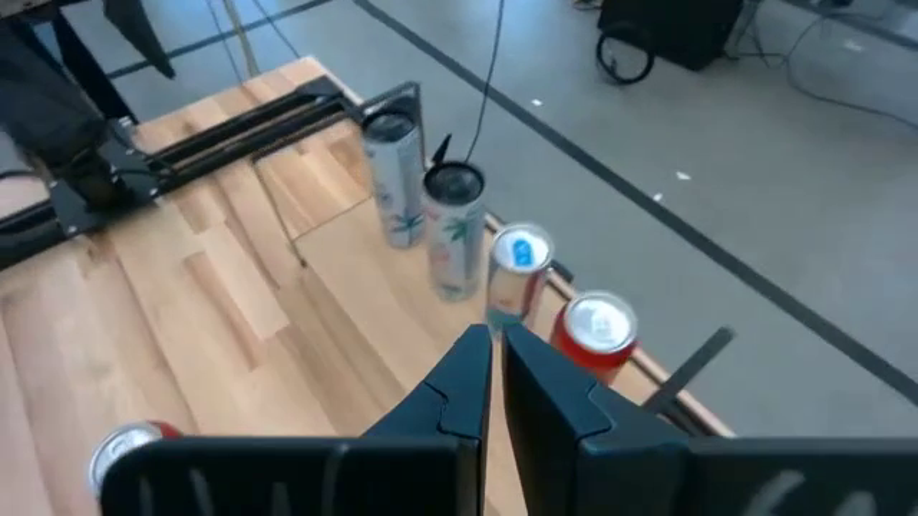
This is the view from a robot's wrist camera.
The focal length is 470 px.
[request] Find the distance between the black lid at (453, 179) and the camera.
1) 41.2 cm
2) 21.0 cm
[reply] 1
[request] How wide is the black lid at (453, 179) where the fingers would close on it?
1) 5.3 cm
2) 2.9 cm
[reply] 1
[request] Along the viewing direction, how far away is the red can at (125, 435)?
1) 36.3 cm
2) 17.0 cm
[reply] 1
